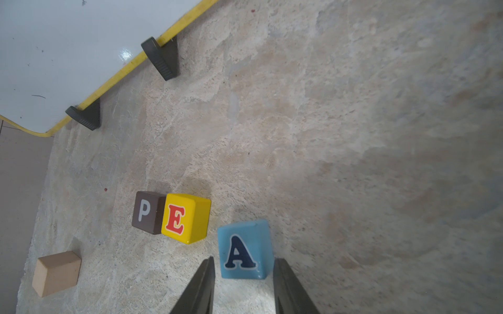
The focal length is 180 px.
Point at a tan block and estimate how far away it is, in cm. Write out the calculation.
Location: (57, 271)
Endpoints: (52, 255), (61, 290)
Apparent size = √((61 − 52)² + (290 − 255)²) = 36 px
True size ≈ 4.1 cm
Distance from the camera = focal length × true size / apparent size = 180 × 4.1 / 36 = 20.5 cm
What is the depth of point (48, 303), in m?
0.253
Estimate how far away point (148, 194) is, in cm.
15.7
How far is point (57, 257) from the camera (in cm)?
21.8
